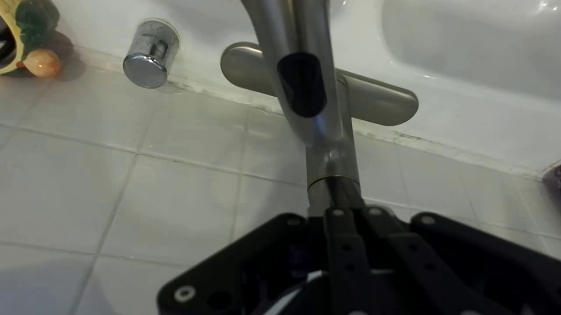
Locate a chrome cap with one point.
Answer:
[151, 53]
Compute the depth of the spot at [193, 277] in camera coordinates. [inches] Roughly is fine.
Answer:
approx. 4 in
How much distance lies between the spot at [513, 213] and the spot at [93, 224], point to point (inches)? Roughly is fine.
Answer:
approx. 21 in
